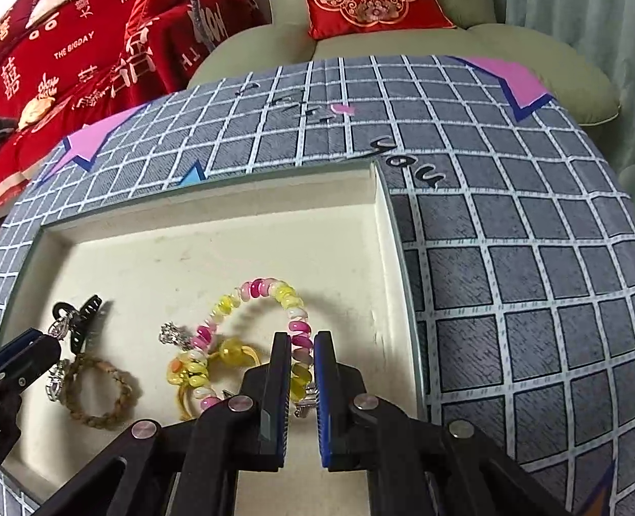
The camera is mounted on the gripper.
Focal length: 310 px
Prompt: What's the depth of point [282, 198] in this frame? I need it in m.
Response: The depth is 0.191 metres.

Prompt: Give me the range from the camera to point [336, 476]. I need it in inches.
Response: About 4.5 inches from the camera.

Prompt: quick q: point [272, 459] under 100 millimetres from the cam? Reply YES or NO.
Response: YES

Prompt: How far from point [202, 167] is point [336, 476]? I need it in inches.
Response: My estimate is 9.7 inches.

